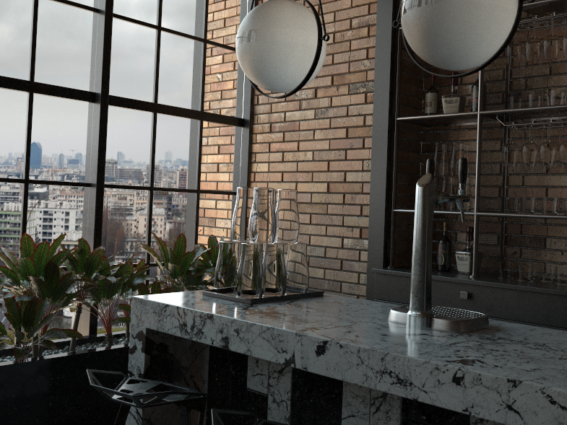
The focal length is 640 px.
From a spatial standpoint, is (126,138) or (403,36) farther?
(126,138)

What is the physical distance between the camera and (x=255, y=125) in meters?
4.78

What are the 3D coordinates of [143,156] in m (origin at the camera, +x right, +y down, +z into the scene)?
(-0.92, -0.37, 4.23)

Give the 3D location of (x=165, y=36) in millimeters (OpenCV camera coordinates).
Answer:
(-793, -1189, 4312)

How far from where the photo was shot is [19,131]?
3.64m

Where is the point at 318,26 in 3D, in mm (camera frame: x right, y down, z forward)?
(125, -657, 2232)

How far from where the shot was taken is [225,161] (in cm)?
474

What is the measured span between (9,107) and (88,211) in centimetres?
75

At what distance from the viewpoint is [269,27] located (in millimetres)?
2206

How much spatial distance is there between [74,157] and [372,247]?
189cm

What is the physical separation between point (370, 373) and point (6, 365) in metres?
2.10

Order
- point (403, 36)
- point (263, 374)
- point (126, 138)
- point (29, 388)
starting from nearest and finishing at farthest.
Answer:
point (403, 36) → point (263, 374) → point (29, 388) → point (126, 138)

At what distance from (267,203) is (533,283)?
5.68 feet

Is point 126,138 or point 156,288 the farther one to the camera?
point 126,138

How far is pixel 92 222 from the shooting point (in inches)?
155

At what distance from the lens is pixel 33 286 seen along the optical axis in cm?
334

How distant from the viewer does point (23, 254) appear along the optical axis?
3346mm

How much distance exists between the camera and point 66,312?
3.89 metres

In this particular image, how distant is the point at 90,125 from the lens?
395 cm

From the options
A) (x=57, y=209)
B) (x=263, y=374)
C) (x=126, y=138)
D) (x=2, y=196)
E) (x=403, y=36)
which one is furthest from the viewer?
(x=126, y=138)

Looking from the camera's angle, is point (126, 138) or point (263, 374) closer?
point (263, 374)

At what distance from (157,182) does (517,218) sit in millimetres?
2311

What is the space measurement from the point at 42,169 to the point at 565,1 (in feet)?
10.2
